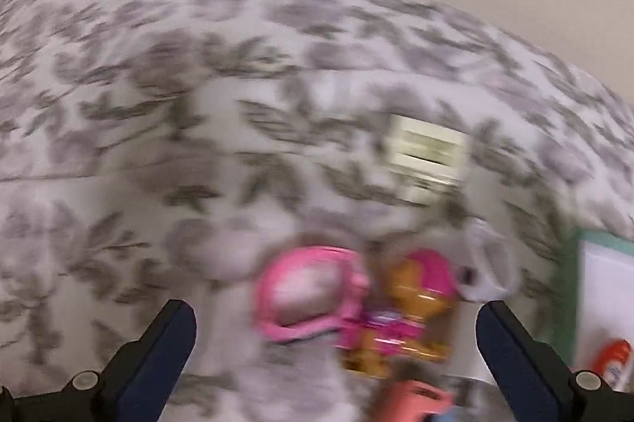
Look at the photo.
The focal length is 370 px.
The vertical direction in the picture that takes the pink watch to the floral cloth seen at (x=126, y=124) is up.
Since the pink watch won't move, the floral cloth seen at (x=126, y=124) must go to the right in the image to meet it.
